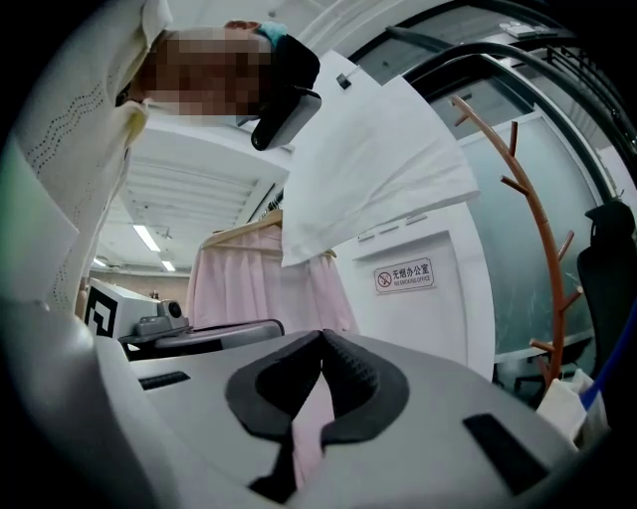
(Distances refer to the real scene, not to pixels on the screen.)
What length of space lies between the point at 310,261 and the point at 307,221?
232mm

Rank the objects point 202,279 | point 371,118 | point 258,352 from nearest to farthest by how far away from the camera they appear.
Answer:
point 258,352
point 371,118
point 202,279

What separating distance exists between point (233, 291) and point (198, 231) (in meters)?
3.308

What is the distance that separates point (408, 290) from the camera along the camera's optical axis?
54.8 cm

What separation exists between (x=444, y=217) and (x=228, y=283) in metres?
0.692

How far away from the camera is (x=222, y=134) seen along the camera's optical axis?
0.940 metres

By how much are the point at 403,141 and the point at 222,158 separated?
4.987 ft

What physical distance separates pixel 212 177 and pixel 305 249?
2.033 meters

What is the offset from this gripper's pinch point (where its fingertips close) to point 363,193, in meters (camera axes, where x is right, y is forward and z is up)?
(0.066, 0.100, 0.144)

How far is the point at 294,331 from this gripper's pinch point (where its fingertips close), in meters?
0.328

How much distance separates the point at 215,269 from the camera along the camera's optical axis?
316 millimetres

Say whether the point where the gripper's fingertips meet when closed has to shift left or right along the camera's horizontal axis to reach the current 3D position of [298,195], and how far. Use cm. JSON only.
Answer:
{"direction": "left", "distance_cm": 5.4}

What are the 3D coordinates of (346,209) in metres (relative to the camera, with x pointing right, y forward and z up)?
(0.037, 0.229, 0.074)

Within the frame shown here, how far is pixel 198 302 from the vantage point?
269 millimetres

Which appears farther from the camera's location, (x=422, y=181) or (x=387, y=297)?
(x=387, y=297)

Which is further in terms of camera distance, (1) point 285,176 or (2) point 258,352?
(1) point 285,176

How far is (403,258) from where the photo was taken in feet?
1.884

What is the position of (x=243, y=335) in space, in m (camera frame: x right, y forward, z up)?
(-0.063, 0.103, -0.063)

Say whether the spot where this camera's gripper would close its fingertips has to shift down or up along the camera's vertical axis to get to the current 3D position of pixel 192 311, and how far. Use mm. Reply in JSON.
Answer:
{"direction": "down", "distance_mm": 70}

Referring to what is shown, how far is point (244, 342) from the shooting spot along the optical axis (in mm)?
101

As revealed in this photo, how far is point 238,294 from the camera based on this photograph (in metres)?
0.330

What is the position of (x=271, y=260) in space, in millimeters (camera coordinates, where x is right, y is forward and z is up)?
(-151, 424, -15)

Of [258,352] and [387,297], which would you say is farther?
[387,297]

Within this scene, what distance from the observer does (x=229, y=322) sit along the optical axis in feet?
0.960

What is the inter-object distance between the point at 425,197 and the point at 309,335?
18.4cm

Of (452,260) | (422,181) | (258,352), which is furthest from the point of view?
(452,260)

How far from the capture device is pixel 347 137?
0.775 ft
